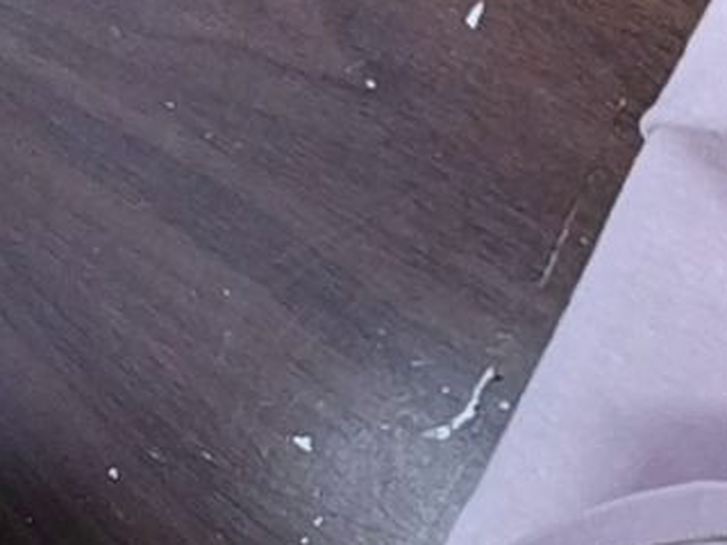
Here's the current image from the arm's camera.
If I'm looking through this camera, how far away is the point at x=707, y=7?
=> 101 mm
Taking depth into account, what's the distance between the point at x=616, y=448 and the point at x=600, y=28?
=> 64 mm
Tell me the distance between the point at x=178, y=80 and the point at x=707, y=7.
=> 103 mm
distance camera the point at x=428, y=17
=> 125 mm
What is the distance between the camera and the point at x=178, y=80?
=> 154 mm
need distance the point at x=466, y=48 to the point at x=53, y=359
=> 124 mm
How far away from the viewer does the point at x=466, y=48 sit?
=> 122 mm
